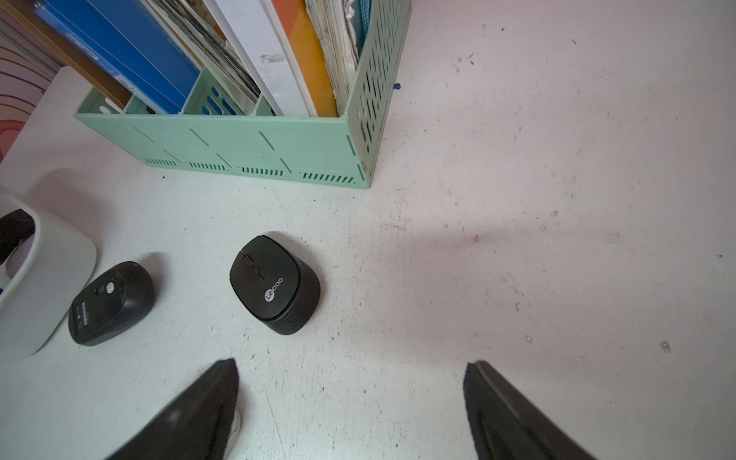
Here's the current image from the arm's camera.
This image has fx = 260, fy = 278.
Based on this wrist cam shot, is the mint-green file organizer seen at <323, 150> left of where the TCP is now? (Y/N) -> Y
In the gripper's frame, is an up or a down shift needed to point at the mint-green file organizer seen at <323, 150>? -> up
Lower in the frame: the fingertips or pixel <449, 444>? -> pixel <449, 444>
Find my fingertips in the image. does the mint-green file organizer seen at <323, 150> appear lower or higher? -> higher
